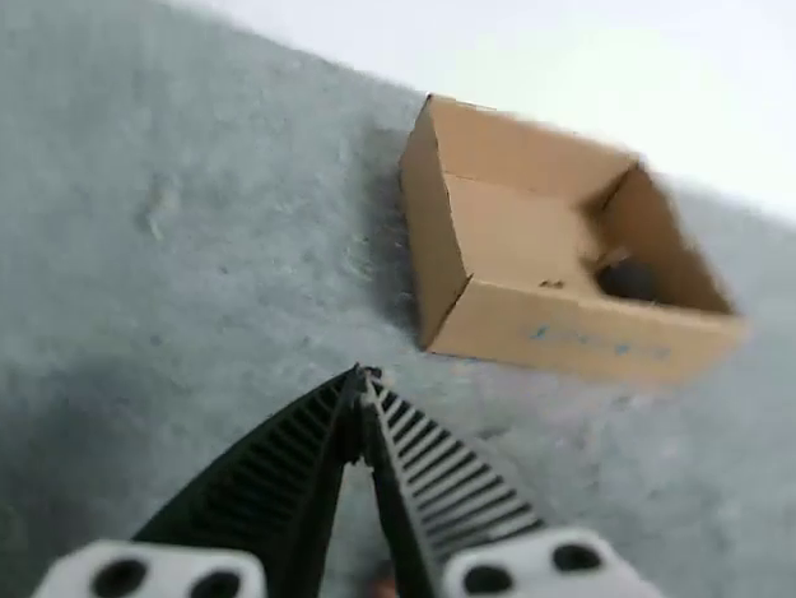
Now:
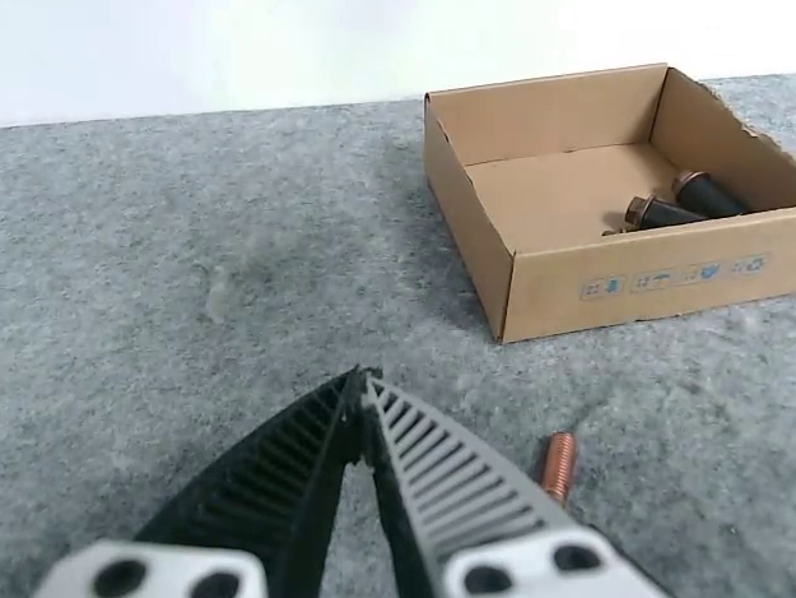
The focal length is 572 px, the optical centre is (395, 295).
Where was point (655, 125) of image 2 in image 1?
[609, 201]
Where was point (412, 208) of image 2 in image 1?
[377, 194]
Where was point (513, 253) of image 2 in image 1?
[470, 275]
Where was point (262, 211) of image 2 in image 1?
[231, 137]
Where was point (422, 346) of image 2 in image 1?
[353, 331]
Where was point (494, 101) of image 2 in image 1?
[487, 125]
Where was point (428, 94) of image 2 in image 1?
[431, 96]
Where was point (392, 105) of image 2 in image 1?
[385, 86]
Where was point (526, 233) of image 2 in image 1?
[475, 257]
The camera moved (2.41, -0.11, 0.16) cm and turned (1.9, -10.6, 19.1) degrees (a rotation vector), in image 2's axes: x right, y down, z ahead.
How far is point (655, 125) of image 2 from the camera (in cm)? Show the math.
In image 1: (609, 201)
Lens distortion: small
Without the rotation = (609, 201) rotated by (-1.9, 10.6, -19.1) degrees = (691, 125)
Parallax in x = 691 − 655 = 36 px
Pixels from centre = 691 − 395 = 296 px
Depth = (focal length × move right − pixels from centre × move ahead) / parallax = (572 × 2.41 − 296 × 0.16) / 36 = (1378.52 − 47.36) / 36 = 1331.16 / 36 = 37.0 cm
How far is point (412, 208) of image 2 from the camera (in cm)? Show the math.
In image 1: (377, 194)
Lens distortion: small
Without the rotation = (377, 194) rotated by (-1.9, 10.6, -19.1) degrees = (452, 207)
Parallax in x = 452 − 412 = 40 px
Pixels from centre = 452 − 395 = 57 px
Depth = (focal length × move right − pixels from centre × move ahead) / parallax = (572 × 2.41 − 57 × 0.16) / 40 = (1378.52 − 9.12) / 40 = 1369.4 / 40 = 34.2 cm
